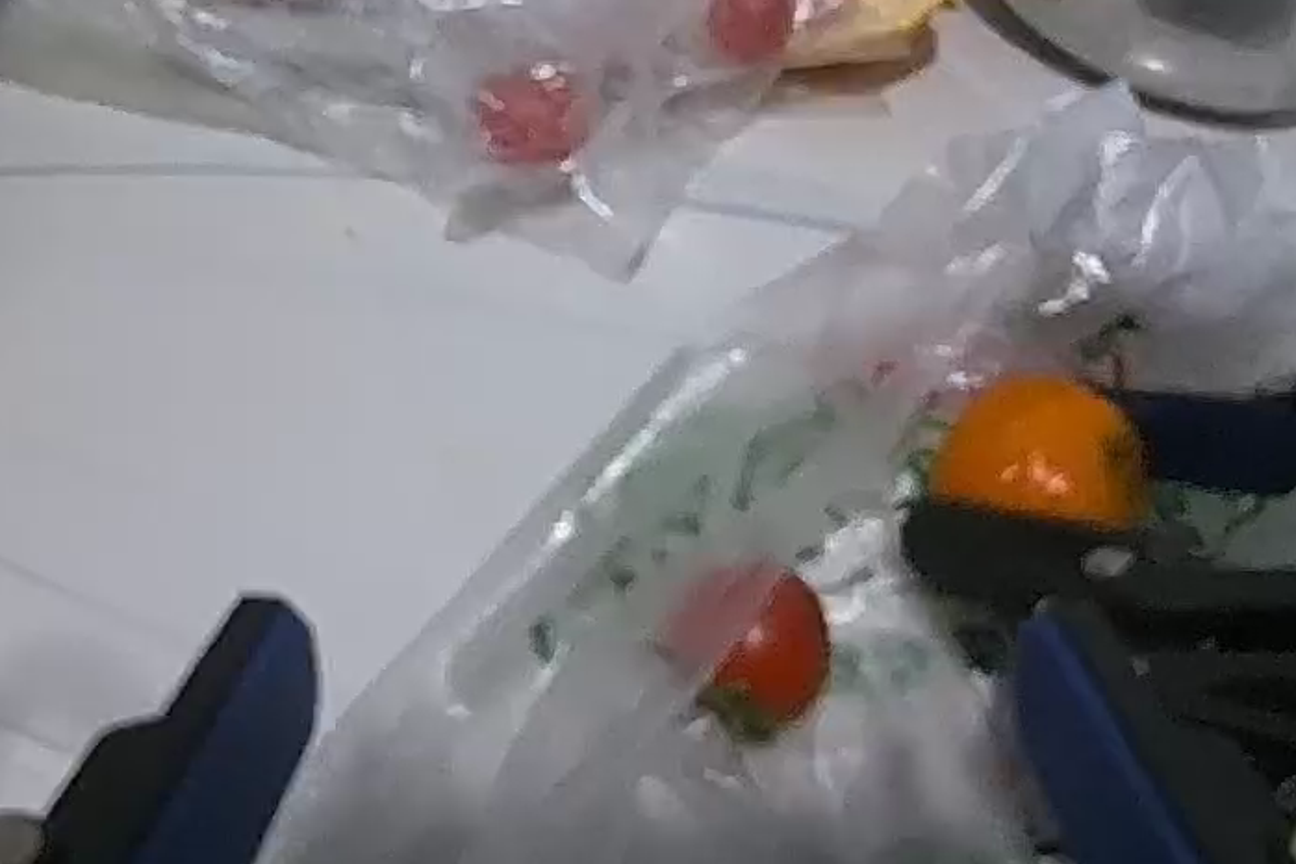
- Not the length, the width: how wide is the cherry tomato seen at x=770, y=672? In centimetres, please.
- approx. 2.7 centimetres
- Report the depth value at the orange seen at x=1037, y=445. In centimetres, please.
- approx. 19.0 centimetres
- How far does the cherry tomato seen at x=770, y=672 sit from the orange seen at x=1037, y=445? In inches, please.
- approx. 2.5 inches
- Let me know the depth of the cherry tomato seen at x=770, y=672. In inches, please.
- approx. 6.6 inches
